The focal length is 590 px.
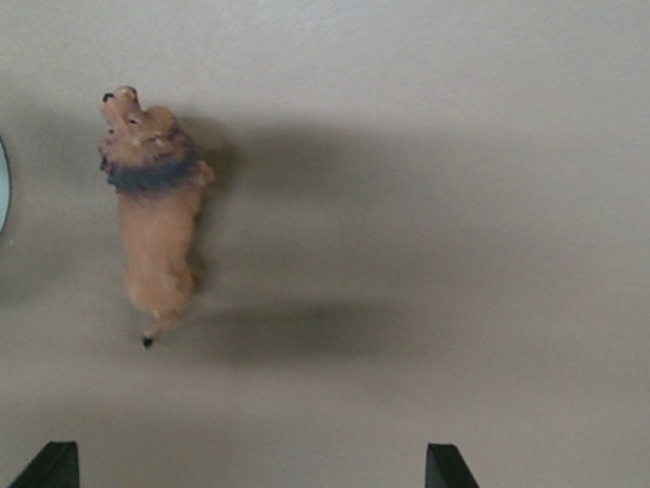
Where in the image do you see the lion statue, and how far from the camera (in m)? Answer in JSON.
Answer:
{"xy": [157, 213], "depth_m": 0.212}

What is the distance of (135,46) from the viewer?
248 millimetres

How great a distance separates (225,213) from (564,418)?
0.208 m

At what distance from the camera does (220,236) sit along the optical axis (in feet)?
0.907

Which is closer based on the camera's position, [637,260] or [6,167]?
[6,167]

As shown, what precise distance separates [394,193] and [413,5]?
0.270ft

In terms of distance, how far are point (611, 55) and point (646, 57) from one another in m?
0.016

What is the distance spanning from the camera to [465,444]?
1.053 ft

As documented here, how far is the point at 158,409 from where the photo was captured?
304 millimetres

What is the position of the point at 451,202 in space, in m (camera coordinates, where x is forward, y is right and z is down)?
(0.279, 0.059, -0.019)

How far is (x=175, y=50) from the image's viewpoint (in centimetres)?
24.9

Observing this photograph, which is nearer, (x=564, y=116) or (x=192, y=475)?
(x=564, y=116)

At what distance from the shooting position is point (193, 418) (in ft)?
1.006

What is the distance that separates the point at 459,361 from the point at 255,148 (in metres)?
0.149

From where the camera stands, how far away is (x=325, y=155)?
0.268 meters

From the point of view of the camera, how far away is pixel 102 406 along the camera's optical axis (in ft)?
0.989

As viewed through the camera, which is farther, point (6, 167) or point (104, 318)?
point (104, 318)

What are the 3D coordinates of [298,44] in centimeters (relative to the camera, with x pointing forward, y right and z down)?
(25.2, -1.2, -8.6)
